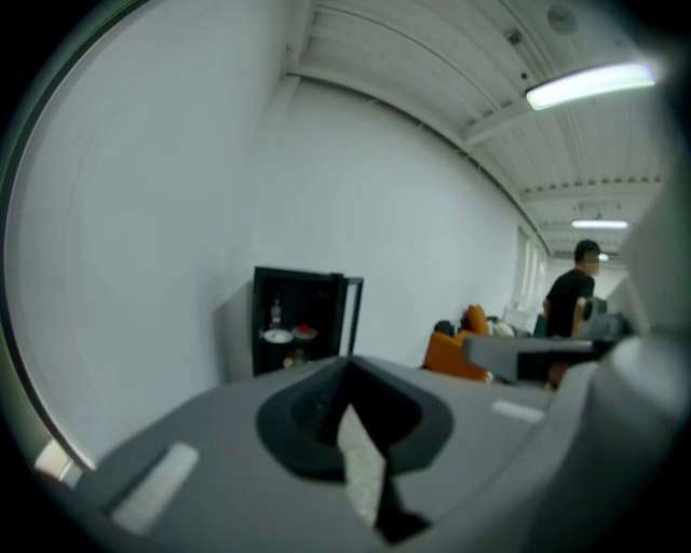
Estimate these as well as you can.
From this vantage point, how far off is the spot at [243, 243], in feet? Roughly is fine. Digits only.

3

how far away is the spot at [451, 312] from the camera in this shot
[feet] Roughly is fine. Digits only.

5

Does the gap between the lens and the spot at [358, 243] exceed 1.7 feet? True or false?

true

From this vantage point, how far off is the spot at [484, 229], in feet? Roughly is fine. Digits only.

6

